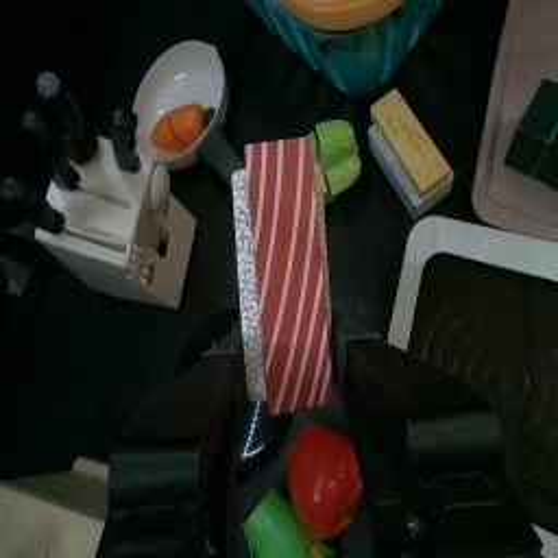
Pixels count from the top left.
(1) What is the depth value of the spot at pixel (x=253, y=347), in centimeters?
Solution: Around 12.7 centimeters.
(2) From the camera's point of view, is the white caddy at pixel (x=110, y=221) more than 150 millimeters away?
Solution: Yes.
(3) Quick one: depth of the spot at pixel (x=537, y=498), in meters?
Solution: 0.208 meters.
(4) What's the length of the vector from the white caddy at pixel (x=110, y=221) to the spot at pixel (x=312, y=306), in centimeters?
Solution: They're about 18.8 centimeters apart.
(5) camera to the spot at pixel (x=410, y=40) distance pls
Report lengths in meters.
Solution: That's 0.282 meters.
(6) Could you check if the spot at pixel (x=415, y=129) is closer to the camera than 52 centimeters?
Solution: Yes.
